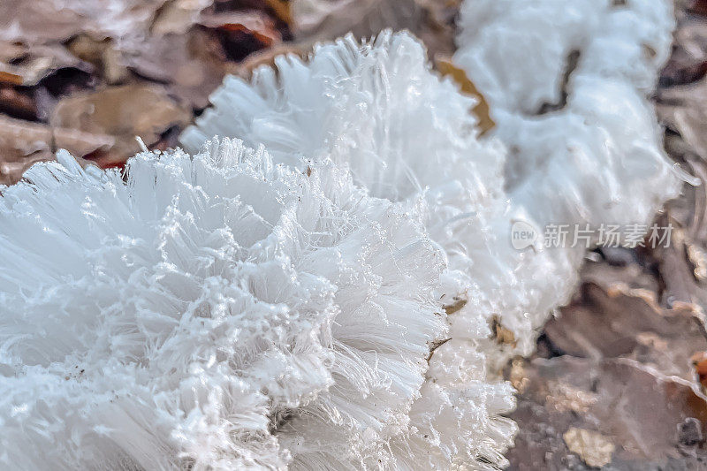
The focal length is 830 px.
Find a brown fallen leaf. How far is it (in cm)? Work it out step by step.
Pixel: (122, 116)
Edge pixels: (51, 116), (189, 116)
Size in pixels = 189 − 51 = 138 px
Real size ≈ 4.5 cm
Depth = focal length × real size ÷ size in pixels = 830 × 4.5 ÷ 138 = 27.1 cm
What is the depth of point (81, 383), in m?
0.178
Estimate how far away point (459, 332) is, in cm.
22.8
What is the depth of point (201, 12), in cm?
29.1
